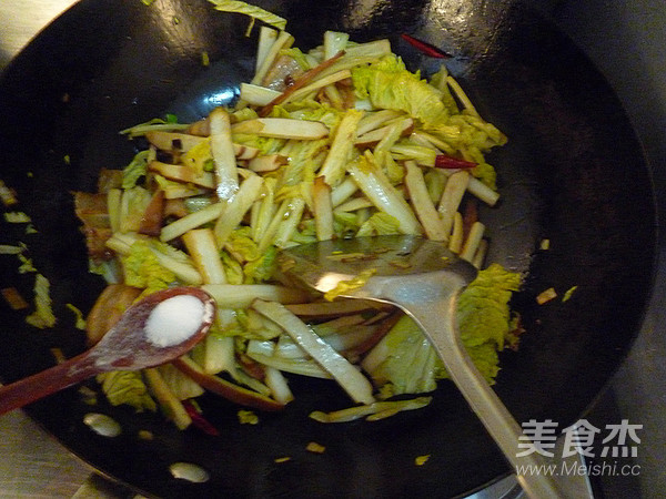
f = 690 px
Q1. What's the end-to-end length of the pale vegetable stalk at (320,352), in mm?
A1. About 75 mm

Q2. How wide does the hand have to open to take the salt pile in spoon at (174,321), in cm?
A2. About 1.8 cm

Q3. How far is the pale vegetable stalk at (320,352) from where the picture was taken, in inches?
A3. About 13.2 in

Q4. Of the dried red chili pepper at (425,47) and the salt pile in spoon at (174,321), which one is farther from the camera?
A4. The dried red chili pepper

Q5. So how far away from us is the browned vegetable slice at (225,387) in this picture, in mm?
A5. About 326 mm

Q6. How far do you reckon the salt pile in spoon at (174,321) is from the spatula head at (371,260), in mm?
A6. About 96 mm

